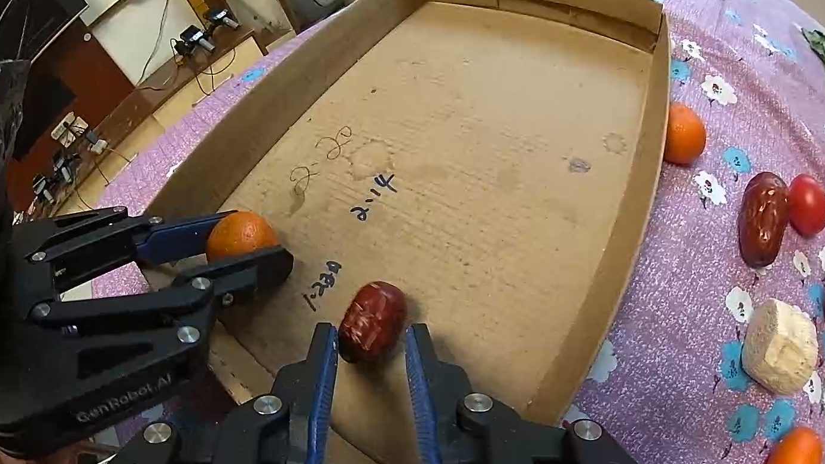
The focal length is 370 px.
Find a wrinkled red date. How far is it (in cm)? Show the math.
Pixel: (373, 320)
Edge pixels: (355, 362), (389, 284)
Size in the image = sqrt((389 - 355)^2 + (362 - 284)^2) = 85 px
Real size: about 3.0 cm
Depth = focal length * real size / size in the image = 370 * 3.0 / 85 = 13.1 cm
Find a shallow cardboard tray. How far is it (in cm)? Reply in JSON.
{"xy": [506, 96], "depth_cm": 18.6}
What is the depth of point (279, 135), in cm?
22.4
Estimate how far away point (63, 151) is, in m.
1.426
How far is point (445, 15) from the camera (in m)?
0.250
